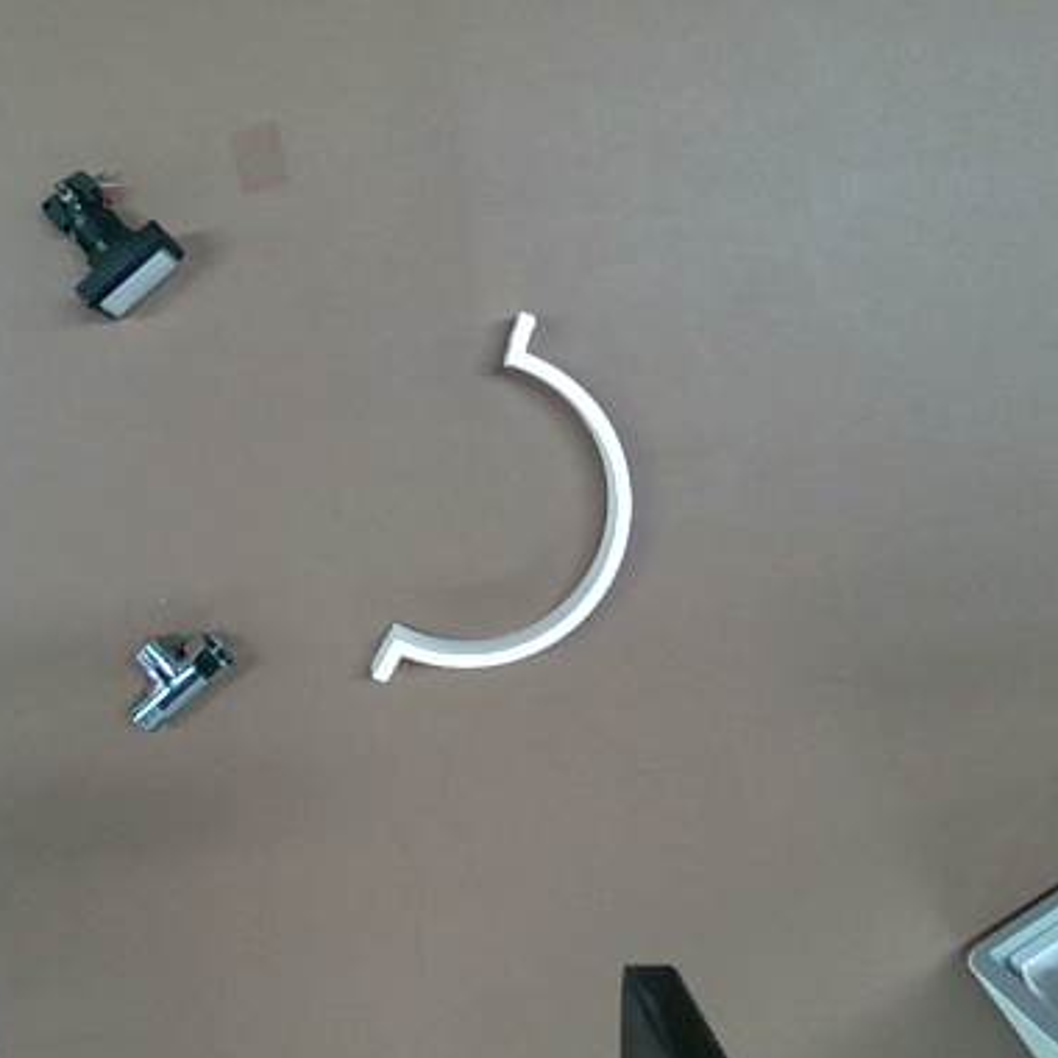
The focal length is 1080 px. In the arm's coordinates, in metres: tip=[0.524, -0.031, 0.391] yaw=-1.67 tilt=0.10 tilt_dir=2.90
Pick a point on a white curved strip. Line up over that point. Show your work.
White curved strip: at (405, 644)
Where the gripper would land: (368, 567)
Error right in the image ≈ 0.017 m
Error up in the image ≈ -0.037 m
Image right, in the arm's axes = (cos(yaw), sin(yaw)) = (cos(-1.67), sin(-1.67)) = (-0.099, -0.995)
Image up, in the arm's axes = (-sin(yaw), cos(yaw)) = (0.995, -0.099)
Move = error right * image right + error up * image up = 0.017 * (-0.099, -0.995) + (-0.037) * (0.995, -0.099) = (-0.038, -0.013) m
Target = tip + move = (0.524, -0.031) + (-0.038, -0.013) = (0.486, -0.044) m
Distance to move = sqrt((-0.038)^2 + (-0.013)^2) = 0.040 m
Lined up already (within 0.02 m)? 0.040 >= 0.02, so no
